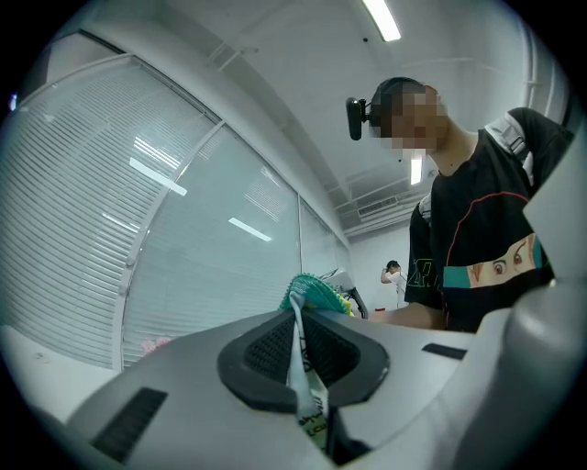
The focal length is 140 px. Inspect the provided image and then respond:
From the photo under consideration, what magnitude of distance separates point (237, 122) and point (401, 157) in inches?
109.82

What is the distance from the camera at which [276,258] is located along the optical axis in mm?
983

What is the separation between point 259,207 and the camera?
0.989m

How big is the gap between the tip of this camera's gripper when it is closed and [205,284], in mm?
600

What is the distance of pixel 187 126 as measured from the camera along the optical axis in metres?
0.601

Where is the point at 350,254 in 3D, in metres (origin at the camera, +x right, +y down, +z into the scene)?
(1.383, 0.435, 3.306)

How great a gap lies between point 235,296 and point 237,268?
148 millimetres

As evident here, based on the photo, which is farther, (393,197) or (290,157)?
(393,197)

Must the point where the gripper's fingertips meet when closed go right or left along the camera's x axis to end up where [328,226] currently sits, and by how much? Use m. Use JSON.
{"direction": "right", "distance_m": 0.547}

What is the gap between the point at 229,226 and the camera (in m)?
0.734

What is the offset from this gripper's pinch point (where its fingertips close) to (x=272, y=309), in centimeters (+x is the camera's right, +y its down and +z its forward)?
(-14.8, 39.7, 68.8)

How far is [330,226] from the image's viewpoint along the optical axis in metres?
2.375

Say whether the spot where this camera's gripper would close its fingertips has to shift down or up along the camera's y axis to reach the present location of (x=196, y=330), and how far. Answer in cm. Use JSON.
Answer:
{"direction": "down", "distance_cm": 32.3}

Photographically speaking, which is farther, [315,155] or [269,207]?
[315,155]

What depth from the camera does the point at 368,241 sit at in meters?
3.233

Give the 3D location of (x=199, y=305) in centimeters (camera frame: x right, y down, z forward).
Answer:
(-39.8, 28.3, 47.5)

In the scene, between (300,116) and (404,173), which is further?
(404,173)

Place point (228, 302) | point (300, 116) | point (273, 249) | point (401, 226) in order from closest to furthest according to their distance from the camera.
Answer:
point (228, 302) < point (273, 249) < point (300, 116) < point (401, 226)

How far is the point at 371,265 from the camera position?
115.02 inches

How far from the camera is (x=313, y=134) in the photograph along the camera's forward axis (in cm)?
185.7

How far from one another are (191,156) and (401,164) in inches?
127.96

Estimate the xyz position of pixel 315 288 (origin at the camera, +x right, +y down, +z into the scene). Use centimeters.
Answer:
(1.6, 4.0, 10.4)

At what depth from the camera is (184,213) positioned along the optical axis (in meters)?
0.531

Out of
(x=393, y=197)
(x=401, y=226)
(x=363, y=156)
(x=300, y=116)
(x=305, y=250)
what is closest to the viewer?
(x=305, y=250)

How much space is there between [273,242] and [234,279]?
16.57 inches

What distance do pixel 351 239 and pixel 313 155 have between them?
2287 mm

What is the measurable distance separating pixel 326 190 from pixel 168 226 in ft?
9.457
